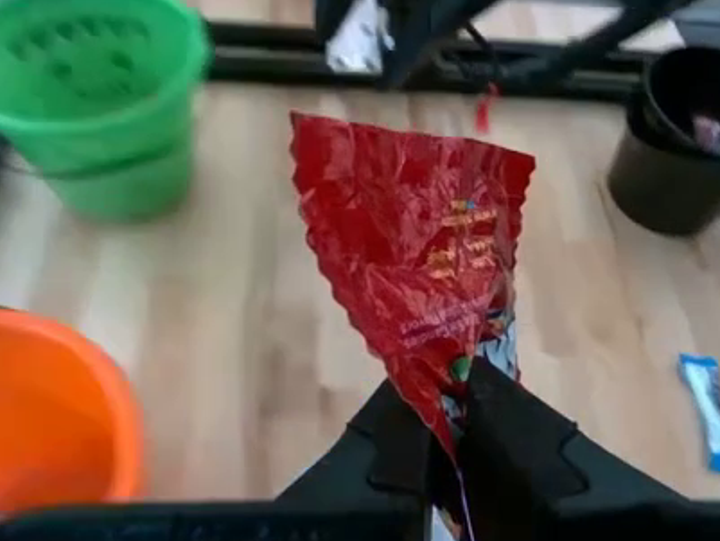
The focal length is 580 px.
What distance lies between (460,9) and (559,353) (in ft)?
1.032

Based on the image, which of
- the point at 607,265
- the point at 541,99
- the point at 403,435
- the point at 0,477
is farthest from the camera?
the point at 541,99

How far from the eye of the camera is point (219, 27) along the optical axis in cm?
61.8

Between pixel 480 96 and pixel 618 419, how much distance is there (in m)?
0.358

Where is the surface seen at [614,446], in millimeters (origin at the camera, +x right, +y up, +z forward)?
(188, -129, 414)

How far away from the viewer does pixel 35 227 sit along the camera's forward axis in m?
0.484

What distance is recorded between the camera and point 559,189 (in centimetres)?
55.0

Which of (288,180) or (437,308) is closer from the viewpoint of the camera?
(437,308)

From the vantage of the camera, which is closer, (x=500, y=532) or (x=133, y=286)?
(x=500, y=532)

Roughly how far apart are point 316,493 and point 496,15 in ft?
2.400

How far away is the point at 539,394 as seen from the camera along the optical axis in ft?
1.422

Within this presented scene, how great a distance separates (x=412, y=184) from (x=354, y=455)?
0.142 ft

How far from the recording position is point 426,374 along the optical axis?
0.086 metres

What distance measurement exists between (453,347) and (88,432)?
0.328 m

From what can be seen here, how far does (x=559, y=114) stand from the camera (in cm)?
61.0

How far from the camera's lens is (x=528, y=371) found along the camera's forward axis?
0.443m

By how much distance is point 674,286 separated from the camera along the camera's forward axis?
19.61 inches

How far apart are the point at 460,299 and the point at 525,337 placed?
39.0 centimetres

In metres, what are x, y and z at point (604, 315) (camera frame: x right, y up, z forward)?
(0.205, -0.038, 0.476)

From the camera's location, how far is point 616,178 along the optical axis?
53.5 cm

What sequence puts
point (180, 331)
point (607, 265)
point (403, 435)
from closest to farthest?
point (403, 435) → point (180, 331) → point (607, 265)

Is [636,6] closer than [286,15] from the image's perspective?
Yes

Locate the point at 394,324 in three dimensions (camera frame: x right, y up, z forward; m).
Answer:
(0.005, -0.008, 0.087)
